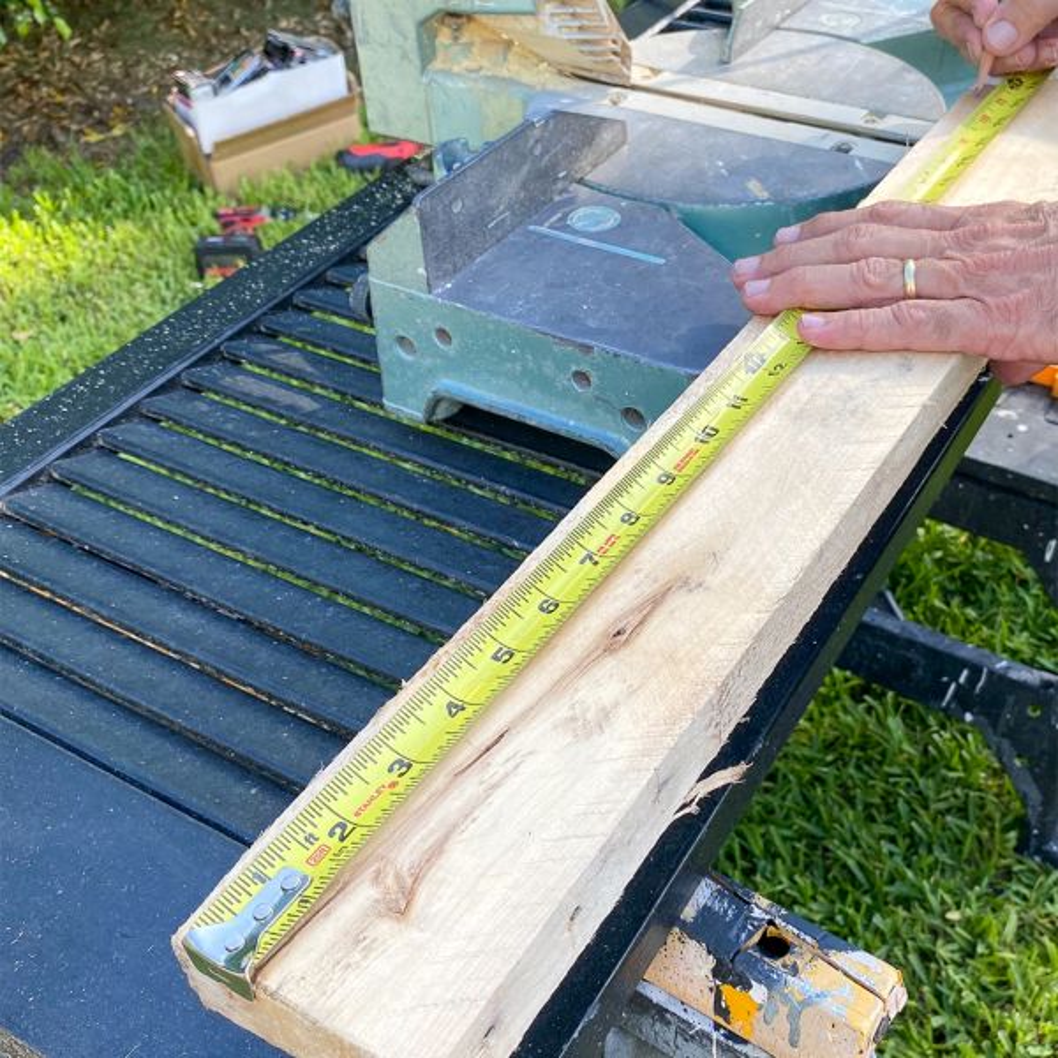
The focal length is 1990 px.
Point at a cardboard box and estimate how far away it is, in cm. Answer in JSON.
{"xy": [272, 143], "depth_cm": 381.5}
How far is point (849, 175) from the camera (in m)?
1.934
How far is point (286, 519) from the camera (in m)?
1.931
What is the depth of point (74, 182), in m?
3.949
